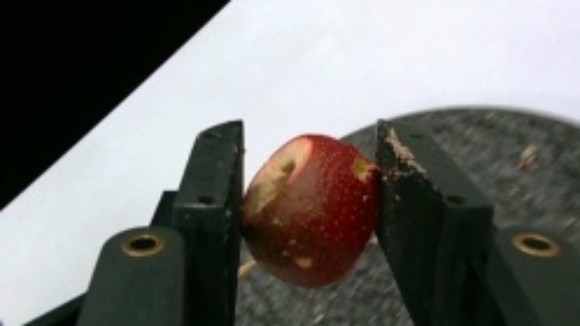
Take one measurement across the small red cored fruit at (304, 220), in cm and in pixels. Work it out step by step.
True size ≈ 2.6 cm
Edge pixels: (277, 275), (343, 144)
Apparent size = √((343 − 277)² + (275 − 144)²) = 147 px
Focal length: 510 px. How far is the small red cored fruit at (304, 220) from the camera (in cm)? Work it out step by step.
Distance from the camera = focal length × true size ÷ apparent size = 510 × 2.6 ÷ 147 = 9.0 cm
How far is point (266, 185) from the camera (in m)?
0.092
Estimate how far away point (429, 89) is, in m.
0.315
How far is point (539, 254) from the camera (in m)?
0.063
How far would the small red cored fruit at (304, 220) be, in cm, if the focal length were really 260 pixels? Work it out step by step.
Distance from the camera = focal length × true size ÷ apparent size = 260 × 2.6 ÷ 147 = 4.6 cm
